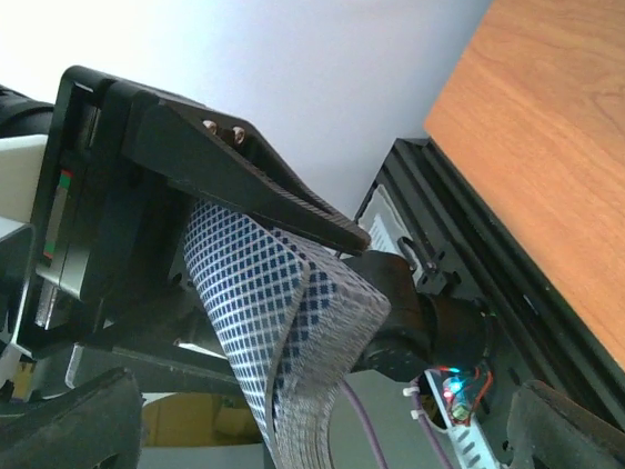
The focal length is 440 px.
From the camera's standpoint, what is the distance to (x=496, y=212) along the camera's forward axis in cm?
38.3

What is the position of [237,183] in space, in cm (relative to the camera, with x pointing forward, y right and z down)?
(12.9, -2.2, -1.5)

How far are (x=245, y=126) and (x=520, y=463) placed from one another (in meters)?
0.136

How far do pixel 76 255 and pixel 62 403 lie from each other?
0.075 metres

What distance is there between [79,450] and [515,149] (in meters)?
0.391

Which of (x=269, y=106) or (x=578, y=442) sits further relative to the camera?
(x=269, y=106)

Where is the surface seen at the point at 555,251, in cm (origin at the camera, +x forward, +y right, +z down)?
(32.0, 18.3, 1.3)

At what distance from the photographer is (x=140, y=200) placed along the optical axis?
0.479 ft

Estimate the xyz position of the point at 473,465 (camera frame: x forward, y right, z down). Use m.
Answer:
(0.356, 0.136, 0.194)

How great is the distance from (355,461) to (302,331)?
0.498 m

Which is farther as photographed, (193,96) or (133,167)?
(193,96)

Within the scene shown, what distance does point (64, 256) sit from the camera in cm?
13.7

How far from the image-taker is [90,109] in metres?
0.134

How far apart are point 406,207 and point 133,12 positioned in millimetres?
365

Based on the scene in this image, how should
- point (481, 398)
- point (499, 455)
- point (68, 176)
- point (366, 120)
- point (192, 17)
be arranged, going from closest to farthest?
point (68, 176) < point (499, 455) < point (481, 398) < point (192, 17) < point (366, 120)

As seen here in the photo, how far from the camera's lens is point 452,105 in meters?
0.479

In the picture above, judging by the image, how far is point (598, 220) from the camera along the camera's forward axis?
0.293m

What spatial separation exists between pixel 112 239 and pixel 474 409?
0.327 metres

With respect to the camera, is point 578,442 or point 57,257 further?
point 57,257

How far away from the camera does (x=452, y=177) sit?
489 mm

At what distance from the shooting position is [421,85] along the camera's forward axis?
548 millimetres

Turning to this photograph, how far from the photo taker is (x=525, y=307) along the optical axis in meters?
0.355

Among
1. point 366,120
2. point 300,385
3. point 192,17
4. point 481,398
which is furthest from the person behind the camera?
point 366,120
